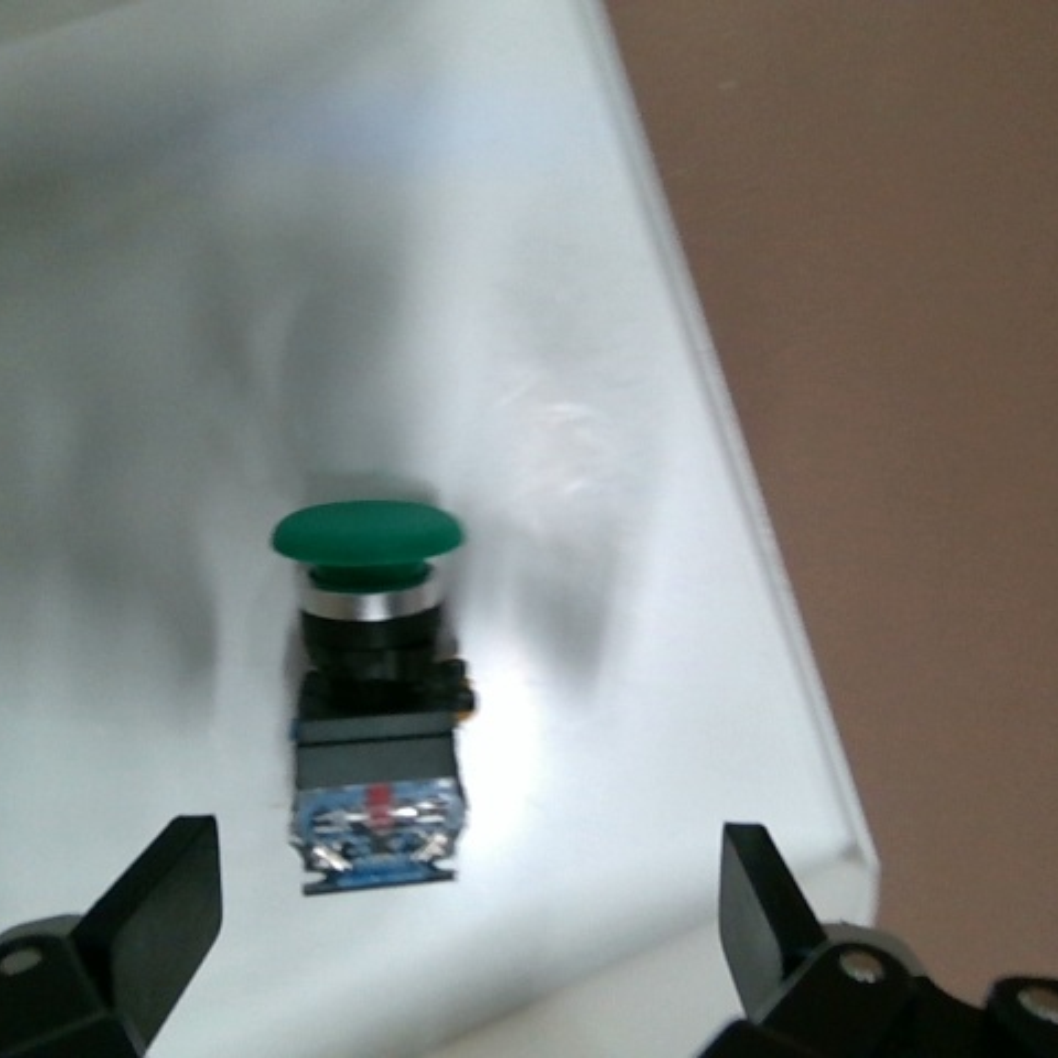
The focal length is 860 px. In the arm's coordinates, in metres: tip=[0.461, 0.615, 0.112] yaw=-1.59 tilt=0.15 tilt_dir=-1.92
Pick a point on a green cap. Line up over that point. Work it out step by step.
Green cap: at (360, 545)
Spot straight below the gripper: (469, 790)
Offset right in the picture ≈ -0.022 m
Offset up in the picture ≈ 0.052 m
Picture right, in the arm's axes = (cos(yaw), sin(yaw)) = (cos(-1.59), sin(-1.59)) = (-0.019, -1.000)
Picture up, in the arm's axes = (-sin(yaw), cos(yaw)) = (1.000, -0.019)
Move = offset right × picture right + offset up × picture up = -0.022 × (-0.019, -1.000) + 0.052 × (1.000, -0.019) = (0.052, 0.021) m
Goal = tip + move = (0.461, 0.615) + (0.052, 0.021) = (0.513, 0.636) m
Length of the move = √(0.052² + 0.021²) = 0.056 m
Already lined up (within 0.02 m)? 0.056 ≥ 0.02, so no
